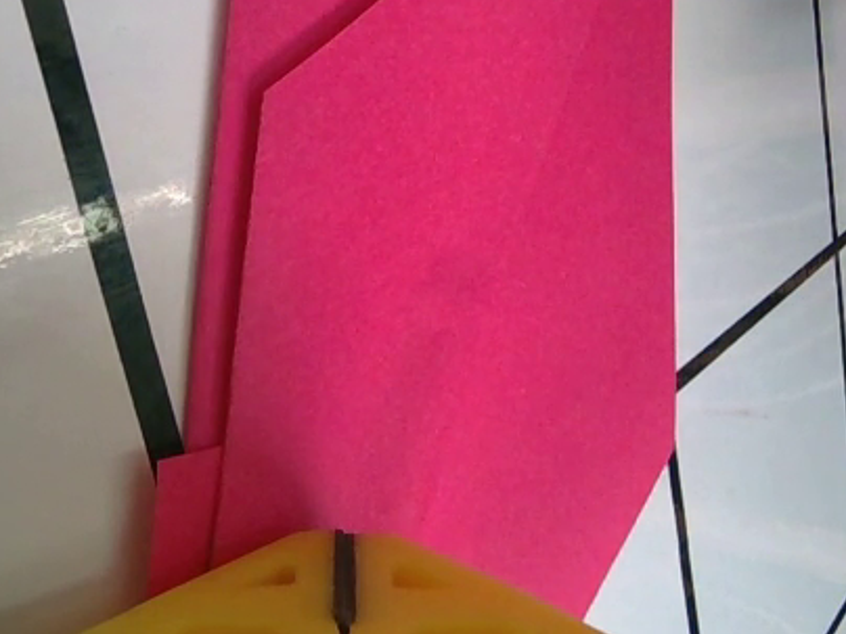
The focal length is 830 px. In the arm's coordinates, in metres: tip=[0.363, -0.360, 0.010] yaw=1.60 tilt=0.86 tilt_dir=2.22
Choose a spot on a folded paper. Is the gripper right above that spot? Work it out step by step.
Folded paper: at (440, 291)
Spot straight below the gripper: (316, 565)
Offset right in the image ~ 0.021 m
Offset up in the image ~ 0.031 m
Image right, in the arm's axes = (cos(yaw), sin(yaw)) = (cos(1.60), sin(1.60)) = (-0.029, 1.000)
Image up, in the arm's axes = (-sin(yaw), cos(yaw)) = (-1.000, -0.029)
Move = offset right * image right + offset up * image up = 0.021 * (-0.029, 1.000) + 0.031 * (-1.000, -0.029) = (-0.032, 0.020) m
Goal = tip + move = (0.363, -0.360) + (-0.032, 0.020) = (0.331, -0.340) m
Distance to move = sqrt((-0.032)**2 + 0.020**2) = 0.038 m
Lined up (within 0.02 m)? 0.038 >= 0.02, so no
